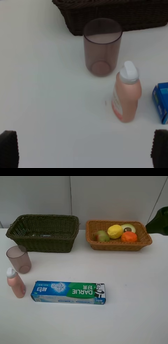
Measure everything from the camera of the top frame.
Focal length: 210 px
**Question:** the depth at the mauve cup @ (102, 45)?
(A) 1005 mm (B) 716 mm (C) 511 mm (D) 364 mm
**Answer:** (D)

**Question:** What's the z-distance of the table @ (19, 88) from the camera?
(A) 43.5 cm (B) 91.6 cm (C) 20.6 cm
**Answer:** (A)

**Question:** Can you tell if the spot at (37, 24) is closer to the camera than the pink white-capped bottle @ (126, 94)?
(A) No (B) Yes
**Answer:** (A)

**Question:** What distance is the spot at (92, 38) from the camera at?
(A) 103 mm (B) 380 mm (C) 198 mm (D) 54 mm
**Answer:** (B)

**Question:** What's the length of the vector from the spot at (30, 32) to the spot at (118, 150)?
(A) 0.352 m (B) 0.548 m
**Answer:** (A)

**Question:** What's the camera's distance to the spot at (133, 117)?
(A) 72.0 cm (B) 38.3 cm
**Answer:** (B)

